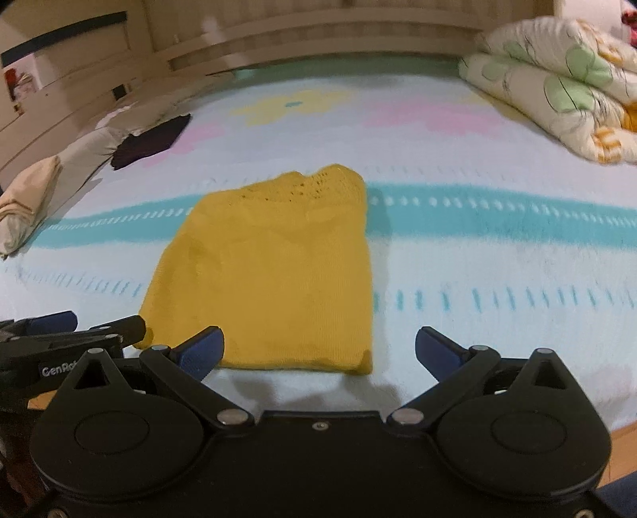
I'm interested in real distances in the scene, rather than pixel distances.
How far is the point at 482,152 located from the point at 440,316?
0.328 m

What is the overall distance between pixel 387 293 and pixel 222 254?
14.9cm

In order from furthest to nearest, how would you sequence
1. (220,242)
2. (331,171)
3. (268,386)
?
1. (331,171)
2. (220,242)
3. (268,386)

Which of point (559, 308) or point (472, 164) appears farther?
point (472, 164)

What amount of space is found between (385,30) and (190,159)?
1.008m

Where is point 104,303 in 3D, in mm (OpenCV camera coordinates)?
(-249, 45, 268)

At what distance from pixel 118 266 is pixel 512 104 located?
851mm

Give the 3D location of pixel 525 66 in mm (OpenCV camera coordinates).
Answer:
(467, -455, 453)

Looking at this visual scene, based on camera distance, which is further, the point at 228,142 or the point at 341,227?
the point at 228,142

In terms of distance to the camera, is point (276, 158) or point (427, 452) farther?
point (276, 158)

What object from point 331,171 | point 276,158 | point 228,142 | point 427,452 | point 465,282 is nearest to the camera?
point 427,452

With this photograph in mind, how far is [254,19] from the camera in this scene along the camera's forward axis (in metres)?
0.952

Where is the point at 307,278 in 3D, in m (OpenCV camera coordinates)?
(-0.013, 0.011, 0.229)

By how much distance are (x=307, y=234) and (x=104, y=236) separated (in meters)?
0.348

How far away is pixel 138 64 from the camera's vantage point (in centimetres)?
96.0

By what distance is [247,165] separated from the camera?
1.506ft

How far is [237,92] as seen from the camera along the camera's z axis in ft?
2.914

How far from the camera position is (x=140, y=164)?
57.8 cm

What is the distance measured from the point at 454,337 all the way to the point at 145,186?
1.799ft

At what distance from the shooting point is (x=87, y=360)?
6.6cm

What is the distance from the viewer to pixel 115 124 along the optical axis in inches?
27.94

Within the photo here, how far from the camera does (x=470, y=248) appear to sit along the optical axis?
0.263 metres

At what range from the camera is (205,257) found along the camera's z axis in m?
0.259
